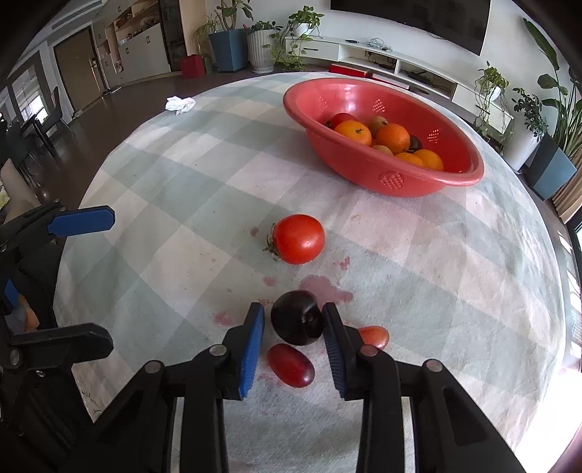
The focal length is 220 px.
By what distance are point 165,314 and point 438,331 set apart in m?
0.185

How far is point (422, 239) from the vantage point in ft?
0.517

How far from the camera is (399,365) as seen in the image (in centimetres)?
7.3

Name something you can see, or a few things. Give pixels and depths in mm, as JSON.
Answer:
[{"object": "large red tomato", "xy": [298, 238], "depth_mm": 128}, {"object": "red basket", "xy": [393, 182], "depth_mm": 144}, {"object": "dark plum", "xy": [297, 322], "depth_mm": 107}]

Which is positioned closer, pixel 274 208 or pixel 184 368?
pixel 184 368

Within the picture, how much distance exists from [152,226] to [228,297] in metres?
0.097

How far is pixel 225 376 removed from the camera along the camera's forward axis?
69mm

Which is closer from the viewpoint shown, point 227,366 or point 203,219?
point 227,366

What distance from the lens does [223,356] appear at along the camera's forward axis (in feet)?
0.242

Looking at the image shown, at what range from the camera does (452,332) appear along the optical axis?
121mm

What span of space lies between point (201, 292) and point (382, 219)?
0.479ft

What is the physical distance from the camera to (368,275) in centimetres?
14.3

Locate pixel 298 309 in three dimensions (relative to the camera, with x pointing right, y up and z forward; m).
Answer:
(0.003, -0.028, 0.109)

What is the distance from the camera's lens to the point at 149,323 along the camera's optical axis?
0.123 m

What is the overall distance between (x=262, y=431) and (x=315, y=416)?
3.1 centimetres

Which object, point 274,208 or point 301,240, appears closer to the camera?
point 301,240

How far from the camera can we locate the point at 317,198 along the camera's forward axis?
17.8 centimetres

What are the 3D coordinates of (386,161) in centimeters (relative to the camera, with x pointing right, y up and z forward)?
(5.5, 5.4, 11.4)
